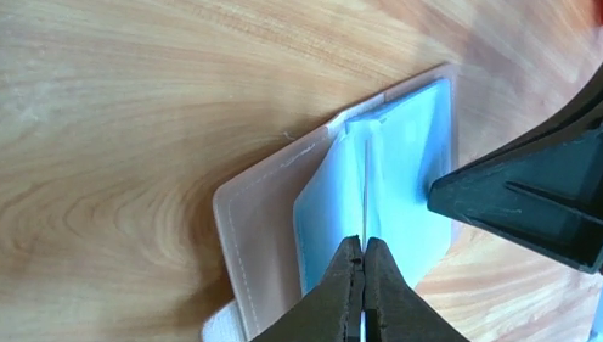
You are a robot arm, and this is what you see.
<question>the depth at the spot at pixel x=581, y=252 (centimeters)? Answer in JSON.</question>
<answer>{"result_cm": 22.3}</answer>
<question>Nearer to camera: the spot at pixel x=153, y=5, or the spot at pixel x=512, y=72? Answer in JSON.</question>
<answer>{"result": "spot at pixel x=153, y=5"}</answer>
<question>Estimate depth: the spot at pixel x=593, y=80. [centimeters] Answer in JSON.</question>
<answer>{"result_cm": 23.4}</answer>
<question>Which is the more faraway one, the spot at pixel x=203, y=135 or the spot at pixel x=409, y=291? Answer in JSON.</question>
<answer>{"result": "spot at pixel x=203, y=135"}</answer>
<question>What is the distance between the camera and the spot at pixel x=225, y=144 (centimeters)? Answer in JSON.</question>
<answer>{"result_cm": 17.7}</answer>
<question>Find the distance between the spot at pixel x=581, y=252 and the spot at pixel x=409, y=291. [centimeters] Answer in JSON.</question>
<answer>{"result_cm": 16.2}</answer>
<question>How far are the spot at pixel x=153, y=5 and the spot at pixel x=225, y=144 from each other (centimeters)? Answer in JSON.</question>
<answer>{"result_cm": 4.8}</answer>
